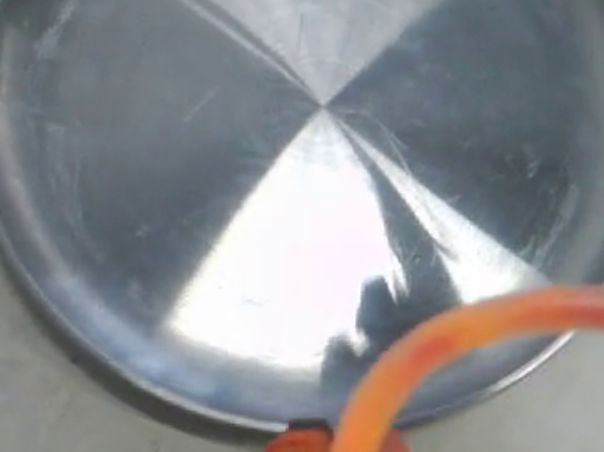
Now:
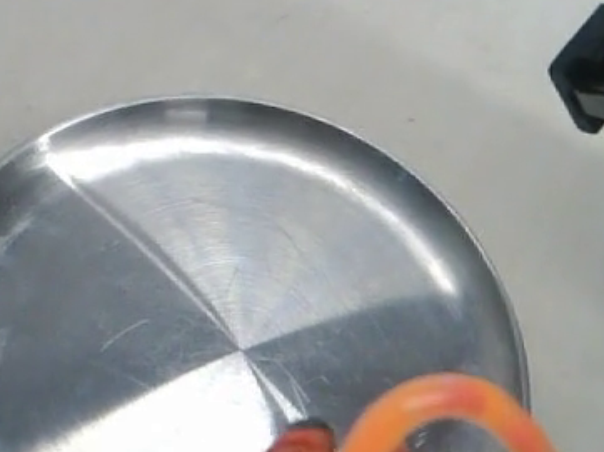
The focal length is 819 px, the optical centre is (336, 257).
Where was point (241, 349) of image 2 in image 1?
[322, 105]
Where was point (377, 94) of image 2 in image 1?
out of view
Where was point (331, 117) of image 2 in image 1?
out of view
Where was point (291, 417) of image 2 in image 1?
[390, 167]
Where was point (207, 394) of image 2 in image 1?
[297, 157]
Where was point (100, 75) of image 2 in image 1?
out of view
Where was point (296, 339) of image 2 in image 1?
[381, 84]
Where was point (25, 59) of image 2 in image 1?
out of view
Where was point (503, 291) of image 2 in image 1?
out of view
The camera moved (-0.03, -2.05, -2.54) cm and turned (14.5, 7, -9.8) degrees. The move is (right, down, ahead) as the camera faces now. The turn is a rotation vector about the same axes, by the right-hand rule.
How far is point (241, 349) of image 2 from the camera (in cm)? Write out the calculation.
Match in image 1: (322, 105)
Lens distortion: small
Corrected for the turn = (322, 105) rotated by (-14.5, -7, 9.8) degrees = (230, 304)
Disparity in y = 304 - 349 = -45 px
Pixels from centre = 304 - 257 = 47 px
Depth = (focal length * move down - pixels from centre * move ahead) / disparity = (819 * (-2.05) - 47 * (-2.54)) / (-45) = (-1678.95 - (-119.38)) / (-45) = -1559.57 / (-45) = 34.7 cm
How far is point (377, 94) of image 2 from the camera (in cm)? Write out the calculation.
Match in image 1: out of view, so can't triangulate
Depth ~ 44.6 cm
